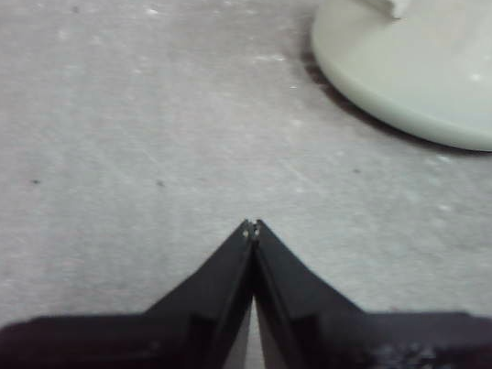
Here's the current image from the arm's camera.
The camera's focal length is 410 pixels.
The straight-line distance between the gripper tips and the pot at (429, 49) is 22.6 cm.
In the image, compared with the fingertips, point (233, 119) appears higher.
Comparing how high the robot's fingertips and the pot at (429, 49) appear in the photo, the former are lower.
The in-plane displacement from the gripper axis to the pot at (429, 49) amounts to 12.4 cm to the right and 3.5 cm up.
